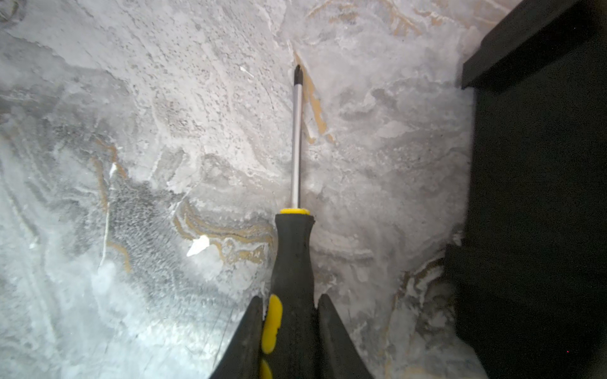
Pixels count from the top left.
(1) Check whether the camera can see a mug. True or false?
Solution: false
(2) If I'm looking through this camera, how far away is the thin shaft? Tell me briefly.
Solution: In camera coordinates, the thin shaft has a depth of 0.113 meters.
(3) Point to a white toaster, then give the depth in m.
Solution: I don't see a white toaster.
